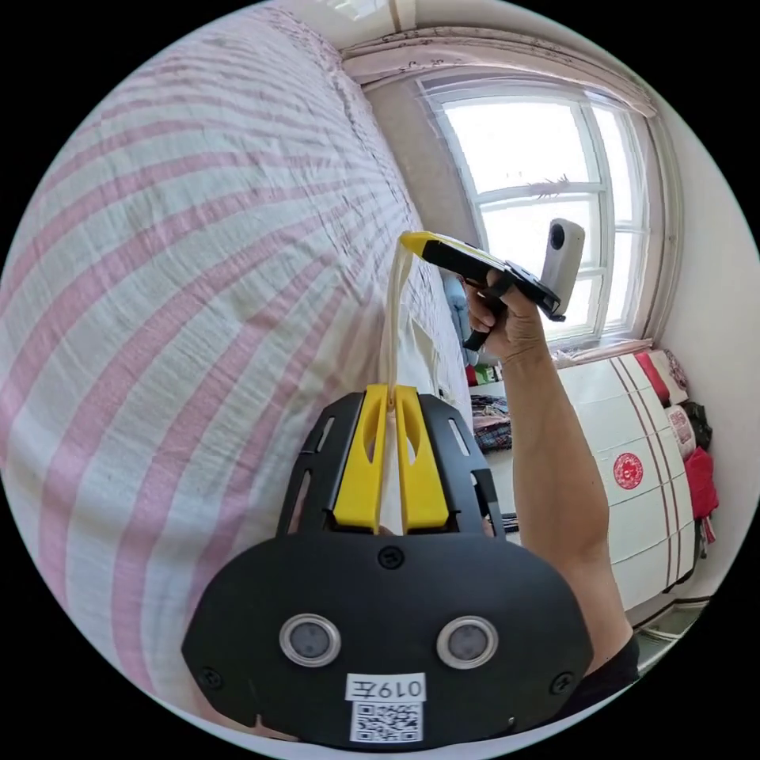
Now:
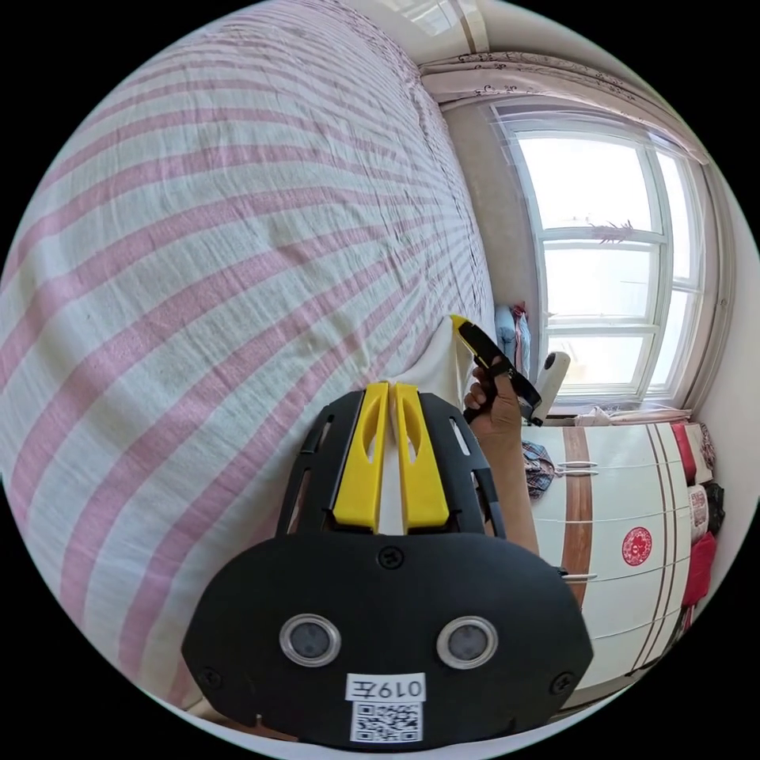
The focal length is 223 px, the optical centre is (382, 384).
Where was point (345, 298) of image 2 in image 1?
[317, 342]
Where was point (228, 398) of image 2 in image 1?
[258, 482]
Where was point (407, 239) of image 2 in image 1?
[354, 249]
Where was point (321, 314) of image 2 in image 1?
[303, 370]
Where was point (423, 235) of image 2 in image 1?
[367, 238]
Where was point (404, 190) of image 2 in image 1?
[343, 196]
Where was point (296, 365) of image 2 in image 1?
[298, 427]
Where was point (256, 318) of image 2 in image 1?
[254, 403]
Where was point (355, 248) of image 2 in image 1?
[314, 287]
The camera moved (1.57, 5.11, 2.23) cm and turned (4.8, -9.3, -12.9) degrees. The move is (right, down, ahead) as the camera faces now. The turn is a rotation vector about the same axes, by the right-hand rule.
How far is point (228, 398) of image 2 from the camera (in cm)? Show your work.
Match in image 1: (258, 482)
Lens distortion: too large to triangulate
Depth ≈ 11.5 cm
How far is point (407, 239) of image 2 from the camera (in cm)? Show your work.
Match in image 1: (354, 249)
Lens distortion: too large to triangulate
Depth ≈ 34.1 cm
